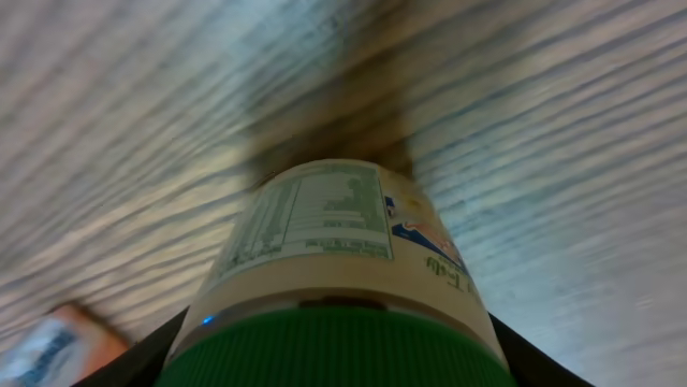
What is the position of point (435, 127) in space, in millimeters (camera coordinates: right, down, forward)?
(31, -21, 113)

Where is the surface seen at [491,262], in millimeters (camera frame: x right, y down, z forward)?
(60, 28, 138)

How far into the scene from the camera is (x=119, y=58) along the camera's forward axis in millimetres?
108

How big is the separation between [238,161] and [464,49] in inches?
3.20

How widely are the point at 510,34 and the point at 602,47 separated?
27 millimetres

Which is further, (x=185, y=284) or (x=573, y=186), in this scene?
(x=185, y=284)

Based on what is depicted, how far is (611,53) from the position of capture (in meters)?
0.098

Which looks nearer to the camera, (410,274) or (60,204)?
(410,274)

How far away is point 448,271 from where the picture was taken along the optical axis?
0.071 metres

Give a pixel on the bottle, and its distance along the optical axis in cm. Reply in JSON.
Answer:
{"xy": [326, 232], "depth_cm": 7.1}

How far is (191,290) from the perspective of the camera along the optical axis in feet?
0.514

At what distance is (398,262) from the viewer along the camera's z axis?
6.6cm

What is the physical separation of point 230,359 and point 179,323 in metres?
0.033

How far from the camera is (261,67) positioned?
0.107 meters

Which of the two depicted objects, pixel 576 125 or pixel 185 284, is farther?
pixel 185 284

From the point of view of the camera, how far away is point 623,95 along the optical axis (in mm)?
104

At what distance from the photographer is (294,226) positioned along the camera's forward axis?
7.5 cm

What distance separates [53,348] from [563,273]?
0.225m
